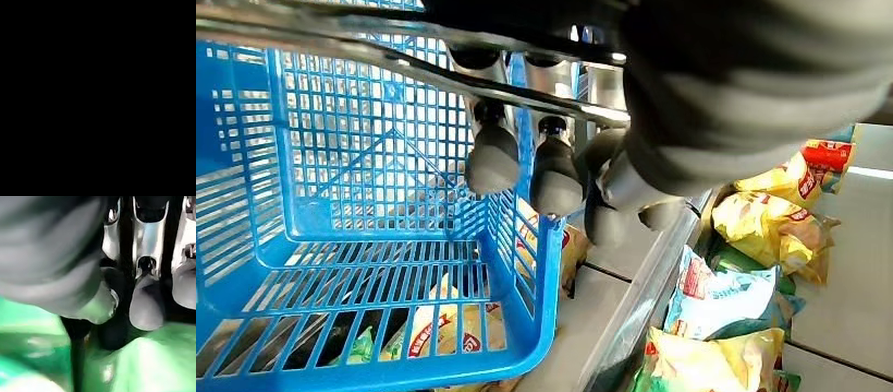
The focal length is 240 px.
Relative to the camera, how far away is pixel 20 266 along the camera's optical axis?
50mm

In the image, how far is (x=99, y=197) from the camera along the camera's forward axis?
0.053 meters

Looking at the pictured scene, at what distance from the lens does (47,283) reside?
5.6cm

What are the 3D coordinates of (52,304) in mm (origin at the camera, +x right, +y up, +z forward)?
(-12, -3, 63)

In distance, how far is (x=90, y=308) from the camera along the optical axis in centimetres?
7.6

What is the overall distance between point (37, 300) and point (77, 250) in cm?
1.7

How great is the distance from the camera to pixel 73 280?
0.191 feet

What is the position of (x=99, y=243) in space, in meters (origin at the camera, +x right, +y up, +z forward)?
(0.000, 0.013, 0.062)

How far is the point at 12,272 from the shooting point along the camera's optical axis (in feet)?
0.168

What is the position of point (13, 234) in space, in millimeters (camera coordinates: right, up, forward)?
(-15, 10, 45)

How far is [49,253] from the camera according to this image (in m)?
0.050

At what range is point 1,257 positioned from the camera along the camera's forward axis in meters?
0.048

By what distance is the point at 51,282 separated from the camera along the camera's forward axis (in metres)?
0.056
